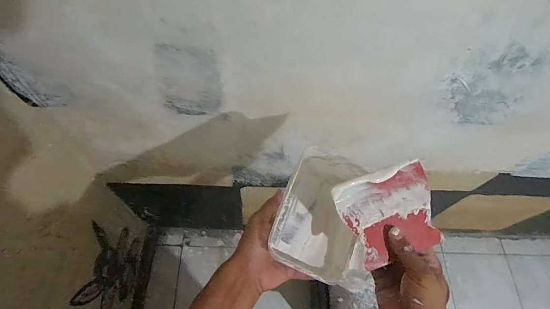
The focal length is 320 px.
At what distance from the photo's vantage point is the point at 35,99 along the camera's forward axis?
61.7 centimetres

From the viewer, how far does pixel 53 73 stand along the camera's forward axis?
0.588 metres

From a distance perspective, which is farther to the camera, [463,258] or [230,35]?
[463,258]

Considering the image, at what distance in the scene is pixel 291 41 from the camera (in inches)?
19.59

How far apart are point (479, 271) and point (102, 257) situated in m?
1.502

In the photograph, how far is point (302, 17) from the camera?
45.5cm

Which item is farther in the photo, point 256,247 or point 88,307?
point 88,307

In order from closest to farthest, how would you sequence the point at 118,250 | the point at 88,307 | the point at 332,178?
1. the point at 332,178
2. the point at 88,307
3. the point at 118,250

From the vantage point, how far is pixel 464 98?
2.049 feet

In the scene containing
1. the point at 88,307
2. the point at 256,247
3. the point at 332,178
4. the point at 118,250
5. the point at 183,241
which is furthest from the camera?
the point at 183,241

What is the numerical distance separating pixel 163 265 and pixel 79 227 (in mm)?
529

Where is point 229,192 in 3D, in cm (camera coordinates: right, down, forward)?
(-20.4, 16.9, 143.3)

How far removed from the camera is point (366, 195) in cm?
39.0

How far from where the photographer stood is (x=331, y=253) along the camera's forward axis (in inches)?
17.74

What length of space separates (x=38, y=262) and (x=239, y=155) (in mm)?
502

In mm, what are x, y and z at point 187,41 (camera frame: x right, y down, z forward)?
(-142, -182, 517)

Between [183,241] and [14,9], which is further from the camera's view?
[183,241]

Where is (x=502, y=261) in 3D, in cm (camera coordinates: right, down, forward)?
(99.6, 46.8, 139.9)

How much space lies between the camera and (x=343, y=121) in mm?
688

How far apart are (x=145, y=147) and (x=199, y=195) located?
594mm

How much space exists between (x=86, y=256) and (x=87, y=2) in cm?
72.3

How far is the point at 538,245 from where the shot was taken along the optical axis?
4.561 ft

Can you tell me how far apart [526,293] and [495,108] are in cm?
115.4
